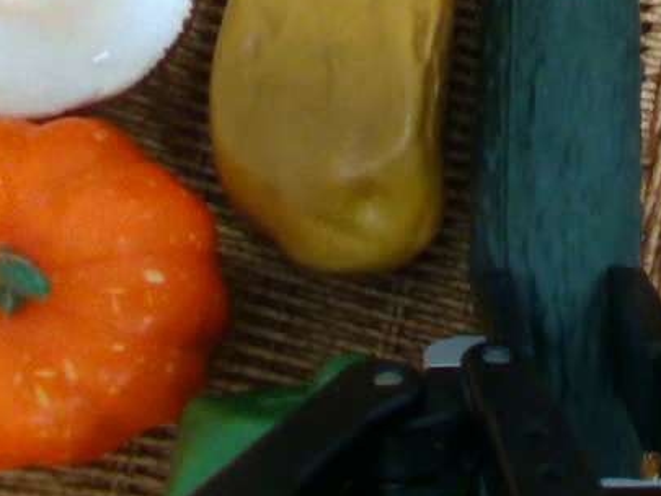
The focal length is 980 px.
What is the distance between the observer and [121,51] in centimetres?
23.5

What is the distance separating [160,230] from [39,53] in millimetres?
55

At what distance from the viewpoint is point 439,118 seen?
0.735ft

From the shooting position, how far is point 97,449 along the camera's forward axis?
223mm

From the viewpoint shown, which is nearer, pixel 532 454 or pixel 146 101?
pixel 532 454

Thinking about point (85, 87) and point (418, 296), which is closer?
point (85, 87)

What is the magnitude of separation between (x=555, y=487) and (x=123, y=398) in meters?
0.127

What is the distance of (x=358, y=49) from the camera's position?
0.710ft

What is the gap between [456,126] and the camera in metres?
0.264

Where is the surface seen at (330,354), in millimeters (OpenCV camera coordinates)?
(0, 28, 263)

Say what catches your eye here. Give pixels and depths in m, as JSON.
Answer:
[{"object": "green vegetable", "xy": [234, 428], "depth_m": 0.199}, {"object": "yellow-brown potato", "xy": [332, 75], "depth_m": 0.217}, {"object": "orange pumpkin", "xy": [36, 279], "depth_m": 0.193}, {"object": "cucumber", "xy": [558, 134], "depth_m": 0.206}]

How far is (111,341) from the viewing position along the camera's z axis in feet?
0.696

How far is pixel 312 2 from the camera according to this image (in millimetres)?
218

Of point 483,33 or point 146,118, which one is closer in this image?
point 483,33

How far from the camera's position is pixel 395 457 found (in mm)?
143

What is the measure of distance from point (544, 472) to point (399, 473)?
3.5 centimetres

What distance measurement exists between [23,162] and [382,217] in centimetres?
7.8

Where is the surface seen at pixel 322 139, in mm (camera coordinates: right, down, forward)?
(-2, -24, 217)
